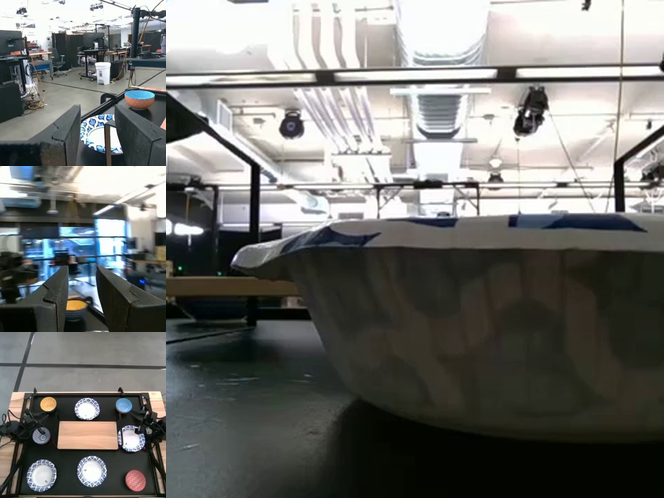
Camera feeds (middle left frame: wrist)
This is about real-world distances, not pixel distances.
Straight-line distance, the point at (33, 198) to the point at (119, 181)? 239 cm
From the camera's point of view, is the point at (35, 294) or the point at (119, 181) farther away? the point at (119, 181)
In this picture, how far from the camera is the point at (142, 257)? 366 cm
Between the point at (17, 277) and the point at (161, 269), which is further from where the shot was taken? the point at (161, 269)
